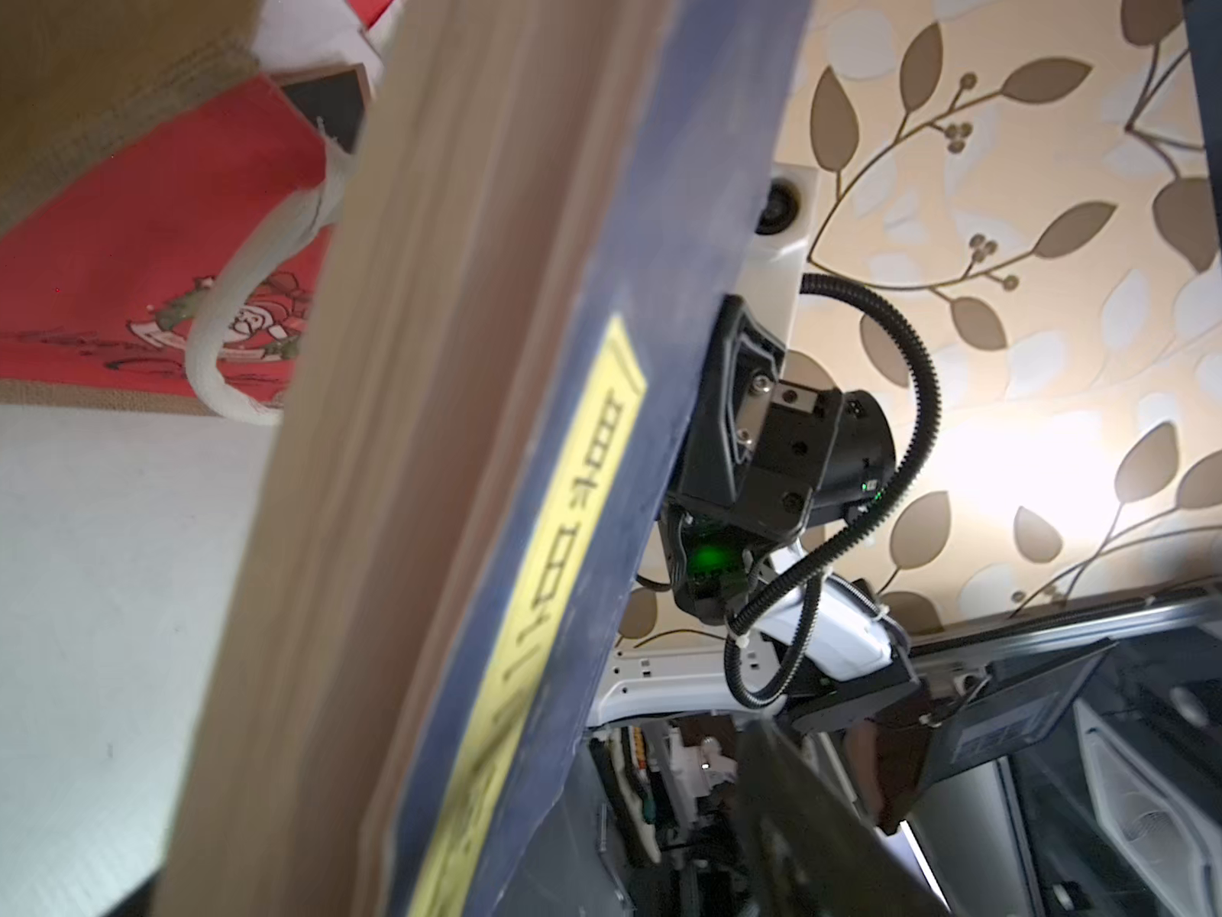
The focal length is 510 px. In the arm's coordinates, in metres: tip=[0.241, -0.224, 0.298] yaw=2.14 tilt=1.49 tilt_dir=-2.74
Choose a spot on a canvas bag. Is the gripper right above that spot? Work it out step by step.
Canvas bag: at (84, 262)
Going straight down, the gripper lands: left of the picture
Gap right in the picture ≈ -0.109 m, after correcting for the viewing angle (in raw pixels, the point is right of the landing spot)
Gap up in the picture ≈ 0.162 m
Picture right, in the arm's axes = (cos(yaw), sin(yaw)) = (cos(2.14), sin(2.14)) = (-0.539, 0.842)
Picture up, in the arm's axes = (-sin(yaw), cos(yaw)) = (-0.842, -0.539)
Move = gap right × picture right + gap up × picture up = -0.109 × (-0.539, 0.842) + 0.162 × (-0.842, -0.539) = (-0.078, -0.179) m
Target = tip + move = (0.241, -0.224) + (-0.078, -0.179) = (0.163, -0.403) m
Distance to move = √((-0.078)² + (-0.179)²) = 0.195 m
Lined up (within 0.02 m)? 0.195 ≥ 0.02, so no
